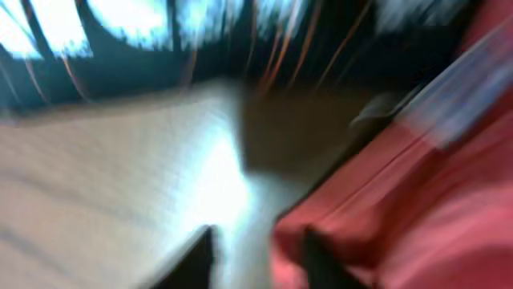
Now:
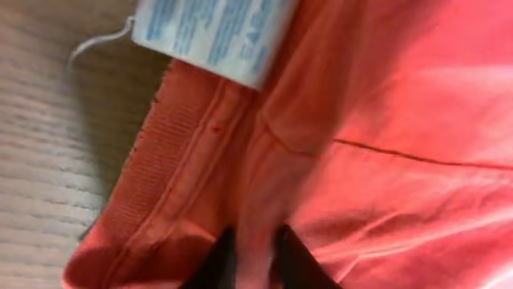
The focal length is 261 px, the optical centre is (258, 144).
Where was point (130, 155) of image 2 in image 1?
[337, 173]
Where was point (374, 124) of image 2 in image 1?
out of view
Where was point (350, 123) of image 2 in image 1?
out of view
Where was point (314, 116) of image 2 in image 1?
[484, 175]
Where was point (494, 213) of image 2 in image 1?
out of view
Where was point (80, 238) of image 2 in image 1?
[277, 220]
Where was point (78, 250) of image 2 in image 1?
[275, 228]
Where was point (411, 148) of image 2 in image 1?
out of view
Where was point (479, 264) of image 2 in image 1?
out of view
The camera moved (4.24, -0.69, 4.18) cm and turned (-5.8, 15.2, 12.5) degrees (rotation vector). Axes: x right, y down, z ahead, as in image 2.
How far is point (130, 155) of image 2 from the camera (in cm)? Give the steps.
In image 1: (337, 173)
Lens distortion: small
Corrected for the turn = (337, 173) rotated by (5.8, -15.2, -12.5) degrees = (267, 136)
Parallax in x = 267 - 130 = 137 px
Pixels from centre = 267 - 258 = 9 px
Depth = (focal length · move right - pixels from centre · move ahead) / parallax = (261 · 4.24 - 9 · 4.18) / 137 = (1106.64 - 37.62) / 137 = 1069.02 / 137 = 7.8 cm
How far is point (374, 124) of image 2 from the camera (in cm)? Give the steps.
In image 1: out of view, so can't triangulate
Estimated depth ≈ 8.9 cm
